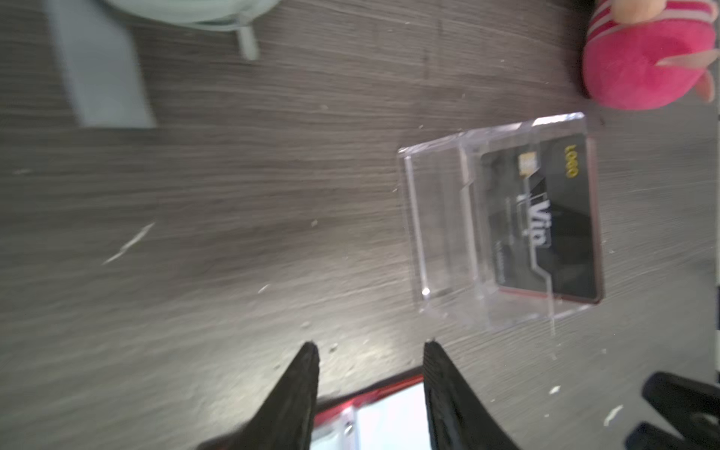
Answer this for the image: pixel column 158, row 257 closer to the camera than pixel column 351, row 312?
Yes.
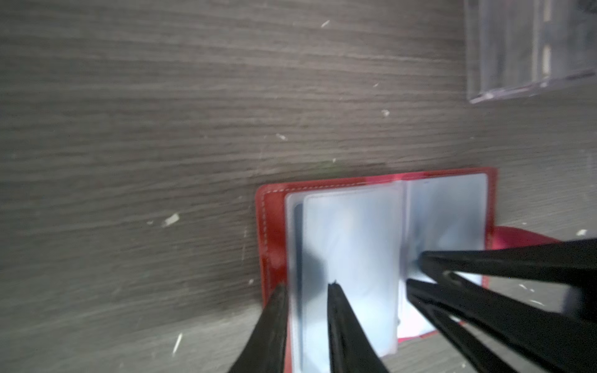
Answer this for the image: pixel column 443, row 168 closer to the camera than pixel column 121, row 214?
No.
